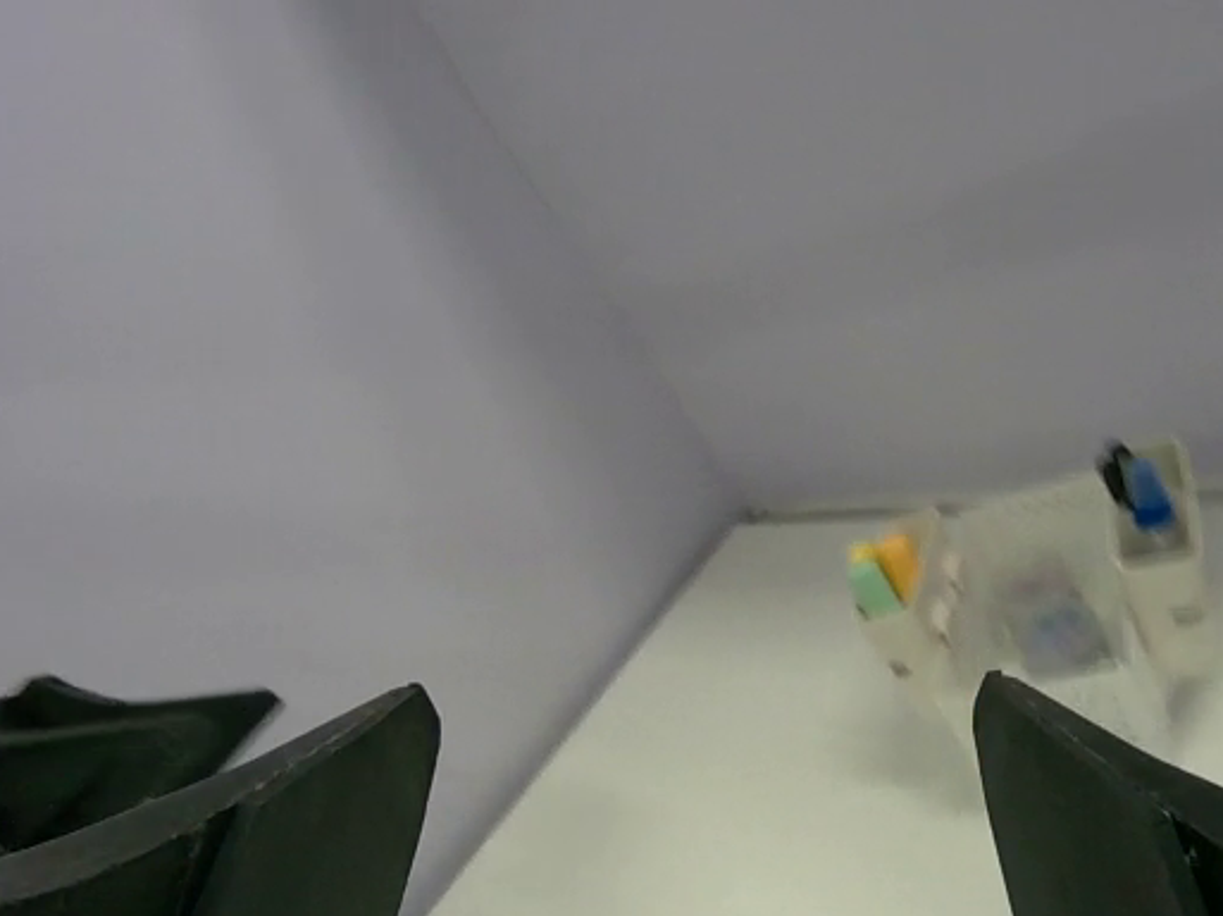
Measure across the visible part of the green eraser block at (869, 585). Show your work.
True span ≈ 4.0 cm
Edge pixels: (857, 560), (883, 613)
Span in pixels = sqrt((883 - 857)^2 + (613 - 560)^2) = 59 px
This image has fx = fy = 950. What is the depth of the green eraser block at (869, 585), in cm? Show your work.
Depth = focal length * true span / span in pixels = 950 * 4.0 / 59 = 64.4 cm
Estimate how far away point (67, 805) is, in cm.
36.4
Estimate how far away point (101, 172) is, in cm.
68.6
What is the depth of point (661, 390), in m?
1.047
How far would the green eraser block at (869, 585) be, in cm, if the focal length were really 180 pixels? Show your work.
Depth = focal length * true span / span in pixels = 180 * 4.0 / 59 = 12.2 cm
